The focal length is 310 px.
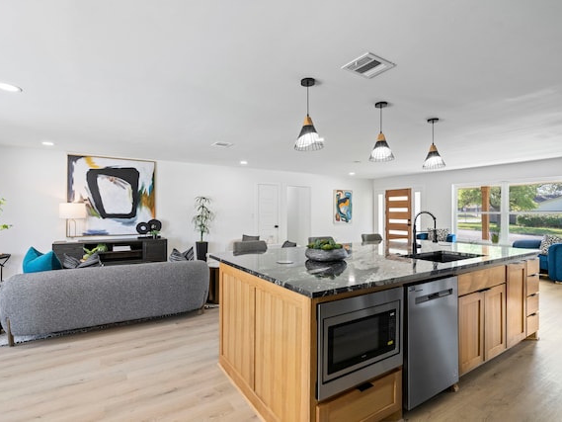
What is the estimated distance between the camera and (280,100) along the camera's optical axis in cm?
300

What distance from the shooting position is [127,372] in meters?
2.45

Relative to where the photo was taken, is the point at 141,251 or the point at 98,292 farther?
the point at 141,251

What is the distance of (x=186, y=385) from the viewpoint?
2.27m

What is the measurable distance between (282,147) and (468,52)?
3258 millimetres

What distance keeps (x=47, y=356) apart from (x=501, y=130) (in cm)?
567

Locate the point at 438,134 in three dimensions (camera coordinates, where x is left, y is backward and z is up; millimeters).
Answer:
(-2148, -4312, 1044)

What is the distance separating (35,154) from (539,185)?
9790 millimetres

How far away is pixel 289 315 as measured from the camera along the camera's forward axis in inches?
65.7

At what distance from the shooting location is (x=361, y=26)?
183 centimetres

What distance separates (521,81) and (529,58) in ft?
1.47

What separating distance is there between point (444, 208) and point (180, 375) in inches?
303

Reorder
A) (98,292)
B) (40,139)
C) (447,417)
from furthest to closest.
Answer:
(40,139)
(98,292)
(447,417)

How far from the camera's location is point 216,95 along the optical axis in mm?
2875

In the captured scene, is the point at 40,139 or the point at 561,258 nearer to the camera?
the point at 40,139

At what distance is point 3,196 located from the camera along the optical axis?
5.06 m

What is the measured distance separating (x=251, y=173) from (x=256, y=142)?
289 centimetres

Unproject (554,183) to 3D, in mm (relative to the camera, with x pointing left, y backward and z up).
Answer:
(-5509, -6408, 559)

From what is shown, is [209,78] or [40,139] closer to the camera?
[209,78]

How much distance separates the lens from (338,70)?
2384mm

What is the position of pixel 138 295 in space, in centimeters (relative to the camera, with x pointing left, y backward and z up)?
(153, -328, -90)

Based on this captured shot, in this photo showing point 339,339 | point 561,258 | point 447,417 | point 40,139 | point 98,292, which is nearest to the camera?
point 339,339

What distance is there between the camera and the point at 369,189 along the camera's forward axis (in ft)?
32.6
